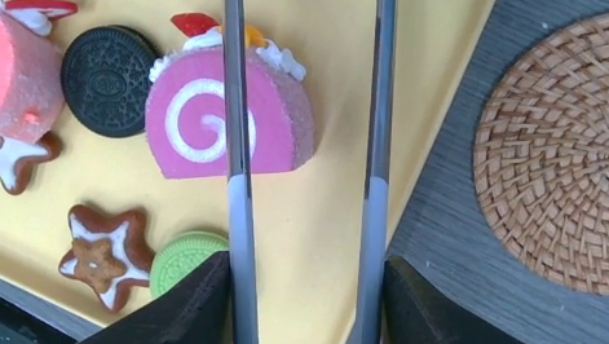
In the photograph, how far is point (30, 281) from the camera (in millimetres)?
270

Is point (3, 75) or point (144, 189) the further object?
point (144, 189)

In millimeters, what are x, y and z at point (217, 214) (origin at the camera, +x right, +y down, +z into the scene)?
(-38, 19, 247)

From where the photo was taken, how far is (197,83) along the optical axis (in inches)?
7.84

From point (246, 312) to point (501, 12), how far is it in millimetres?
147

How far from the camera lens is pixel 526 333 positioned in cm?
22.7

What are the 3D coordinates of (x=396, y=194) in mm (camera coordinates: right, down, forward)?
(37, 9, 223)

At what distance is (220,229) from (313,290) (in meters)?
0.05

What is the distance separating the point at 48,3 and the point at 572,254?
8.91 inches

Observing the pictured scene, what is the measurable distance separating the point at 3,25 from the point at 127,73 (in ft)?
0.15

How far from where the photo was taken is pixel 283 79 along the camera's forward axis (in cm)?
20.3

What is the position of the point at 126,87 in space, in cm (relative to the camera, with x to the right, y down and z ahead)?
(-7.2, -3.4, 23.0)

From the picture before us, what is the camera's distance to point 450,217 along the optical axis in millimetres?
225

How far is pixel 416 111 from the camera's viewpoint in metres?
0.22

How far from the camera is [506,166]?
211 mm

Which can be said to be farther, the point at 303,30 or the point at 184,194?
the point at 184,194

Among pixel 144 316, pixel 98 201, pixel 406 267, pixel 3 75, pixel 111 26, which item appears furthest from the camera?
pixel 98 201

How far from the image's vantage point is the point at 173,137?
20.6cm

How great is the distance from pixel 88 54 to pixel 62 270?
0.10 meters

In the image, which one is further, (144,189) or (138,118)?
(144,189)

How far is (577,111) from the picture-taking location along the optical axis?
202 millimetres

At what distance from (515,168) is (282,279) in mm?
108

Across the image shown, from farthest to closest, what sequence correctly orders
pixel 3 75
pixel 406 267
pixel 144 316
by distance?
pixel 3 75
pixel 406 267
pixel 144 316
